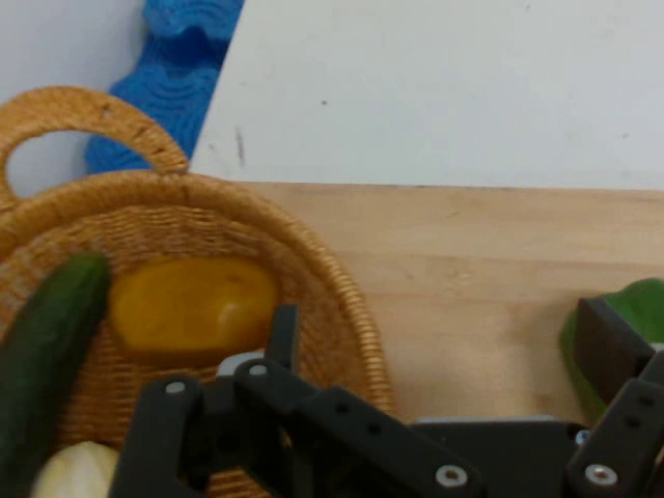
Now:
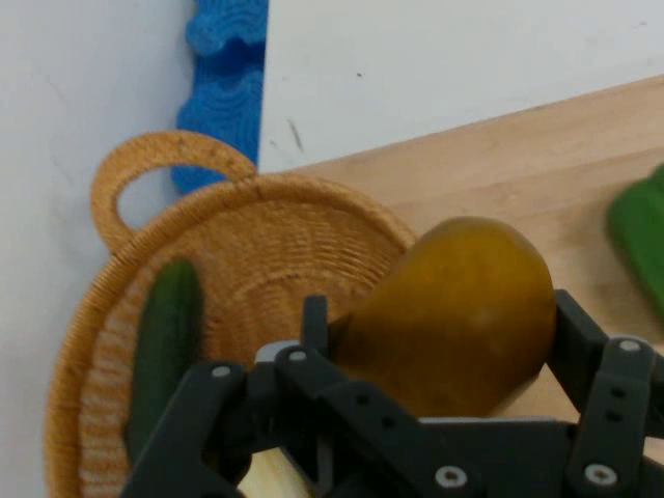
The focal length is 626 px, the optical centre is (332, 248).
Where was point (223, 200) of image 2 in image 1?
[140, 192]
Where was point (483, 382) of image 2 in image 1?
out of view
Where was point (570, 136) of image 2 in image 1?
[537, 226]
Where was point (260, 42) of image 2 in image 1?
[224, 40]
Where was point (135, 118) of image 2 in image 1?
[59, 78]
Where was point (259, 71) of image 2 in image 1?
[215, 69]
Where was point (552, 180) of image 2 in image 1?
[510, 268]
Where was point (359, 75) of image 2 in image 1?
[324, 103]
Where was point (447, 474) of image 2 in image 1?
on the gripper
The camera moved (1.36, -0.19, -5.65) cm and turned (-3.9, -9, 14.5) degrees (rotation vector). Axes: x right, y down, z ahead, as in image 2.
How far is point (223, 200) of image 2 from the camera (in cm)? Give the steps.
Match in image 1: (140, 192)
Lens distortion: small
With the camera's turn undone = (140, 192) rotated by (3.9, 9, -14.5) degrees = (229, 188)
Parallax in y = 188 - 200 = -12 px
Pixels from centre = 188 - 248 = -60 px
Depth = (focal length * move down - pixels from centre * move ahead) / parallax = (626 * (-0.19) - (-60) * (-5.65)) / (-12) = (-118.94 - 339) / (-12) = -457.94 / (-12) = 38.2 cm
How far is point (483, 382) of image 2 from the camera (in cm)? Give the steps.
Match in image 1: out of view, so can't triangulate
Estimated depth: about 16.7 cm
